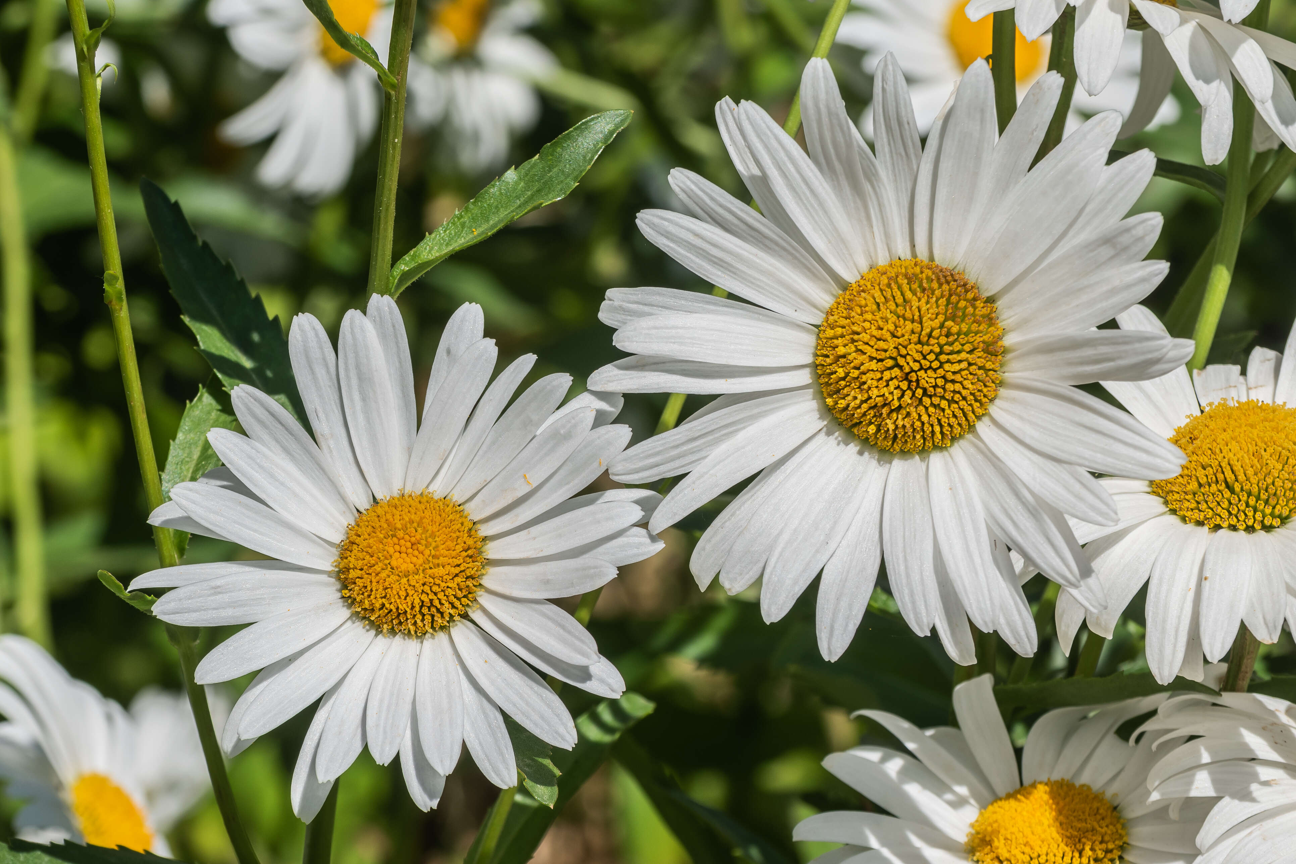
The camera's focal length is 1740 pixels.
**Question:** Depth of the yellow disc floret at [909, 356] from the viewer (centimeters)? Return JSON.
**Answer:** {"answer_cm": 22.3}

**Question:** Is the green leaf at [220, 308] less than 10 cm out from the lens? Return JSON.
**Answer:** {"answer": false}

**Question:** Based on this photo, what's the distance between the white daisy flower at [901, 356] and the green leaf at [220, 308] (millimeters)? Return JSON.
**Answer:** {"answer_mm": 94}

